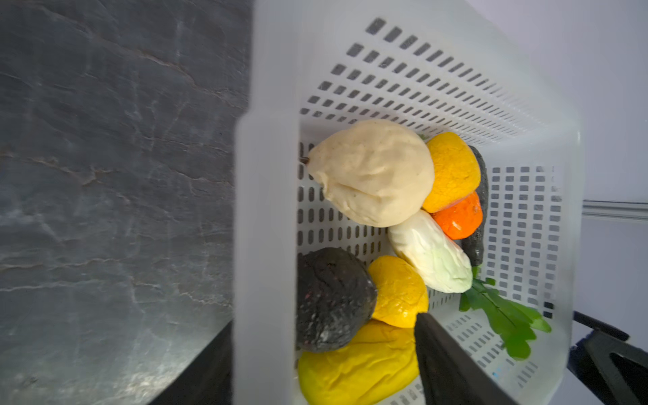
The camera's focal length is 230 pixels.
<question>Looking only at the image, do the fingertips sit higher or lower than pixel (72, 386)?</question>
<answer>Higher</answer>
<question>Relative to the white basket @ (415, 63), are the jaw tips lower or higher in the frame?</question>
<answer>Lower</answer>
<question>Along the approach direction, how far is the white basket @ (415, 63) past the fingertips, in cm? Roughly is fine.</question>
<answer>7 cm</answer>
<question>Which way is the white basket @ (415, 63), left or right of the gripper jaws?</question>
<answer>Right</answer>
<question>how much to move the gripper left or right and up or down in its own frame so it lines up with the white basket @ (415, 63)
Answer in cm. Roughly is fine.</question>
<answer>Right 5 cm, up 9 cm</answer>
